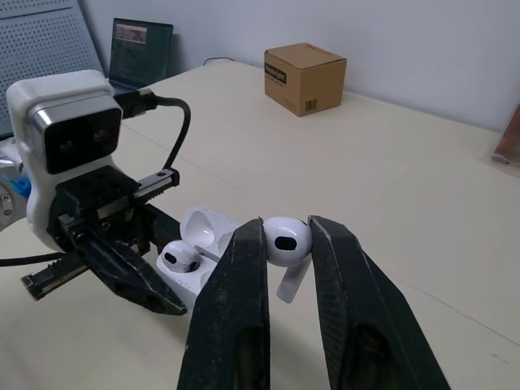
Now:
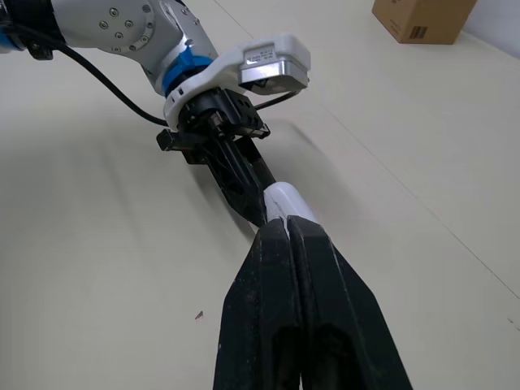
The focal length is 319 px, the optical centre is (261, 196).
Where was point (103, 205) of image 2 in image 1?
out of view
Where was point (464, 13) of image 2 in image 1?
[339, 81]
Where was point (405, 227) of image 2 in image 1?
hidden
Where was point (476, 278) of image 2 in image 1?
[451, 323]
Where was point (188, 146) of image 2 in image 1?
moved
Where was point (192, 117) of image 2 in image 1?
moved
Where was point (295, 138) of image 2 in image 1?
hidden
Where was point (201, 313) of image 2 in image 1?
out of view
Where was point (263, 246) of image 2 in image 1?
on the gripper
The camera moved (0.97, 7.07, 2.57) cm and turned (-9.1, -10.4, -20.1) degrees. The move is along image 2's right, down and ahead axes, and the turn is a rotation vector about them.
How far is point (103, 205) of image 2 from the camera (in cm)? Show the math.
Same point in image 1: out of view, so can't triangulate
Depth ≈ 26.7 cm
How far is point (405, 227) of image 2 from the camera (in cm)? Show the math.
Same point in image 1: hidden, so can't triangulate
Depth ≈ 28.6 cm
